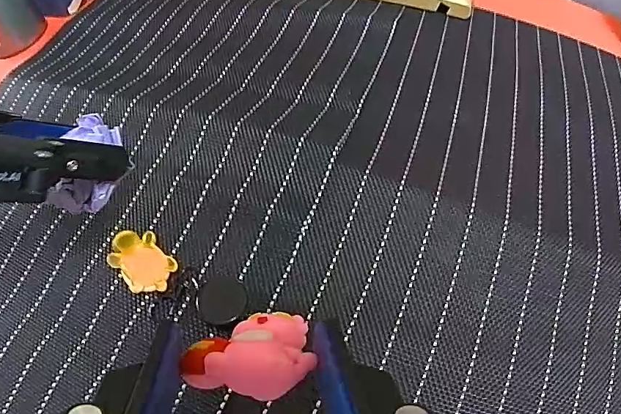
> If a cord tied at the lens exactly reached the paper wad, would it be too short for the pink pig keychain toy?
no
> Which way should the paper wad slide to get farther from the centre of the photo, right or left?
left
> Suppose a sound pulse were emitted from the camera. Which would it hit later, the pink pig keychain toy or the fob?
the fob
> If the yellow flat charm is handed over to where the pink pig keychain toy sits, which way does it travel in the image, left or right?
right
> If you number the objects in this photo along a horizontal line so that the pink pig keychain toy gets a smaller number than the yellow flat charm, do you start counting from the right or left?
right
